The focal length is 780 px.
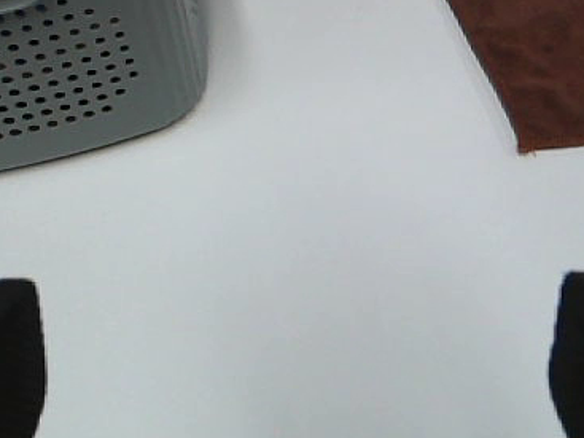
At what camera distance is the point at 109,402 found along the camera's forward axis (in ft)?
1.277

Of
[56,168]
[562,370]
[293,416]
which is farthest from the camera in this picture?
[56,168]

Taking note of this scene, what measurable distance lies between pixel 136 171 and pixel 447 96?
195mm

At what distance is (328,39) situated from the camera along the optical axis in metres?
0.516

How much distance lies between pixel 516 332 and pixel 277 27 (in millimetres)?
258

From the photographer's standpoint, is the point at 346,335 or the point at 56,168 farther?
the point at 56,168

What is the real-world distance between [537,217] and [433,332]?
89 millimetres

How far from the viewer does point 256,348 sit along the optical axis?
1.302ft

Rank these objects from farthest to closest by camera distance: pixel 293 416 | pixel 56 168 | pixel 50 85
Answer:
pixel 56 168
pixel 50 85
pixel 293 416

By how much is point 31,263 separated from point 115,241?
0.152 feet

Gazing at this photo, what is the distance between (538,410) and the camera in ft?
1.206

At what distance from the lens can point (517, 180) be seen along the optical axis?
0.437 metres

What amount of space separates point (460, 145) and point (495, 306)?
103 mm

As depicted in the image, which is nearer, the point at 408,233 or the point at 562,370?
the point at 562,370

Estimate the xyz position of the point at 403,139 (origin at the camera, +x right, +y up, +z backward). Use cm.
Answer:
(6.6, 4.7, -46.2)

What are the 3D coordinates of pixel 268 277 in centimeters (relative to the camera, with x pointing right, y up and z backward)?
(-1.2, -3.0, -41.8)

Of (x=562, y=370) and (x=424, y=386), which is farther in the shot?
(x=424, y=386)

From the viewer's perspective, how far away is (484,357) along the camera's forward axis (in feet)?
1.257

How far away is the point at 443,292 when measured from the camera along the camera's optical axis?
40.4 cm

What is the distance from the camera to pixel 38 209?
0.458 meters

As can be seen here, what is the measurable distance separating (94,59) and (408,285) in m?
0.202

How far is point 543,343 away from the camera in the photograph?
0.384 meters

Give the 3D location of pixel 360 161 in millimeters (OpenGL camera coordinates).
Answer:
(40, 33, -456)
